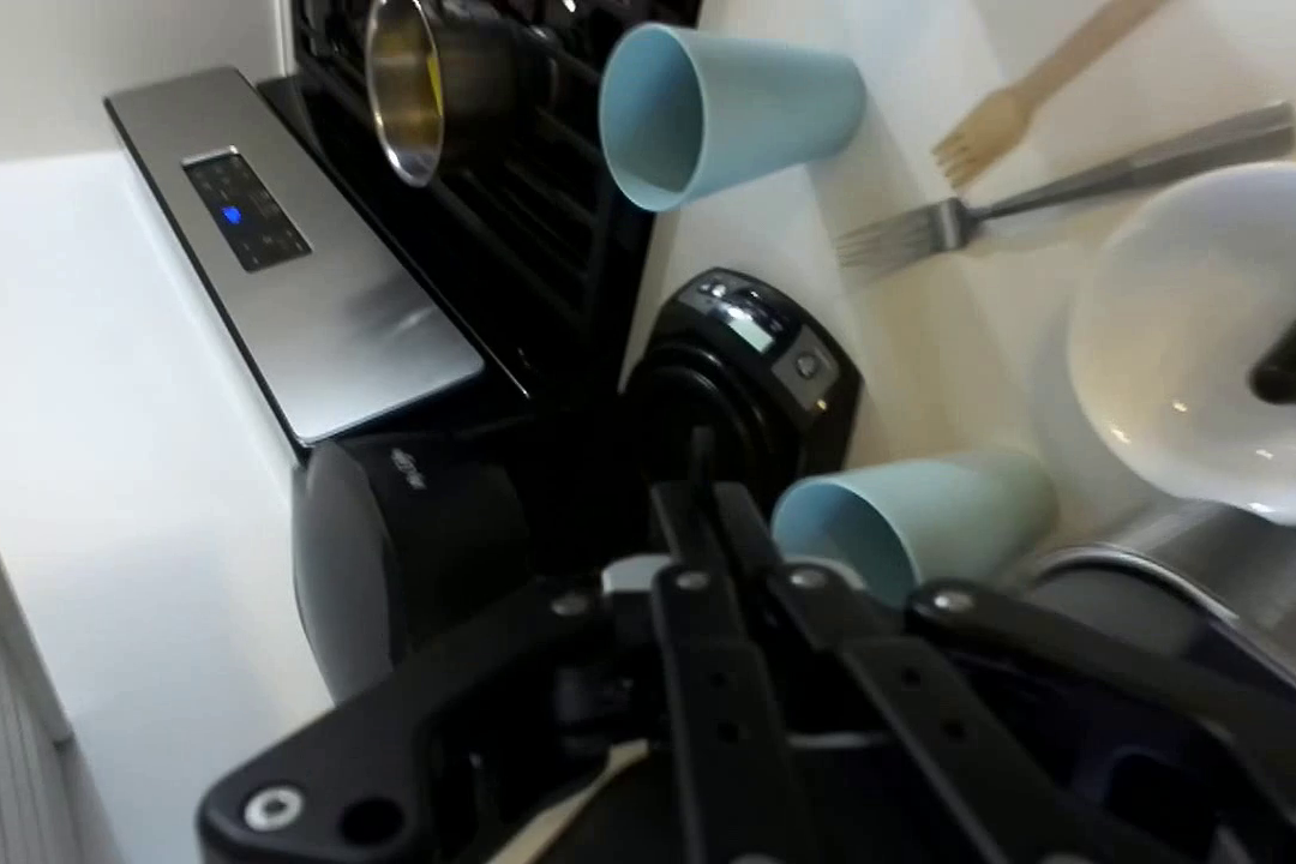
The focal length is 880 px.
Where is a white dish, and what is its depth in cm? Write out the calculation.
Position in the image: (1149, 349)
Edge pixels: (1185, 181), (1185, 497)
Size in pixels = 497 - 181 = 316 px
Real size ≈ 12.6 cm
Distance from the camera = focal length × real size / size in pixels = 880 × 12.6 / 316 = 35.1 cm
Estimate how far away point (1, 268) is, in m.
1.132
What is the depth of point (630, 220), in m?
0.701
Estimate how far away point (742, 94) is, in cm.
43.6
